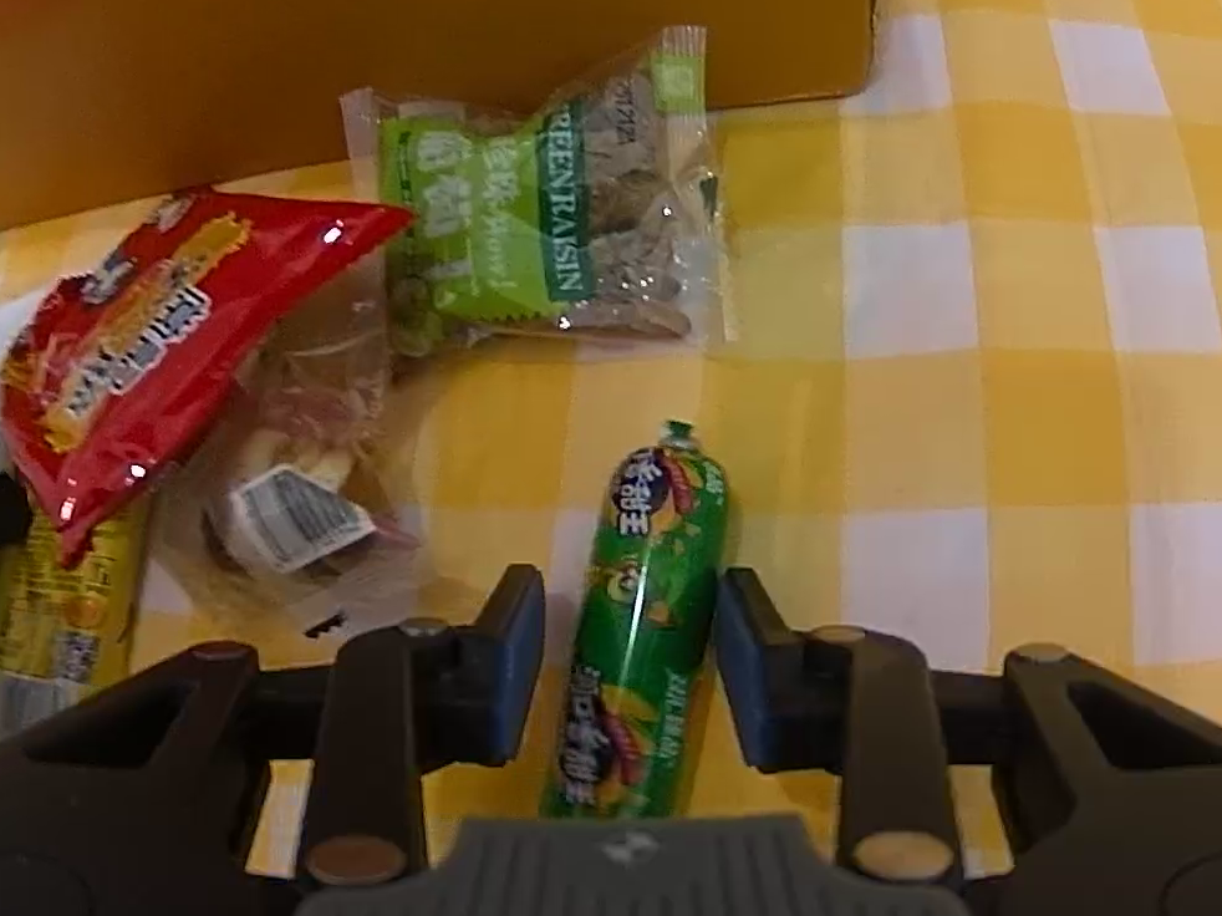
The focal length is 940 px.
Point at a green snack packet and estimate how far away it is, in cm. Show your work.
Position in the image: (566, 218)
Endpoints: (403, 237), (712, 174)
Apparent span = √((712 - 403)² + (237 - 174)²) = 315 px
Real span ≈ 6.5 cm
Depth = focal length · real span / apparent span = 940 · 6.5 / 315 = 19.4 cm
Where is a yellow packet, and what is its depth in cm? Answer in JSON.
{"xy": [61, 622], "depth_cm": 18.0}
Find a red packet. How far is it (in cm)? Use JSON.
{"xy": [131, 354], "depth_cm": 16.2}
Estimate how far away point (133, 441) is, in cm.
15.3
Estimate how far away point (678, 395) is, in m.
0.187
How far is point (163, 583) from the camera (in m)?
0.194
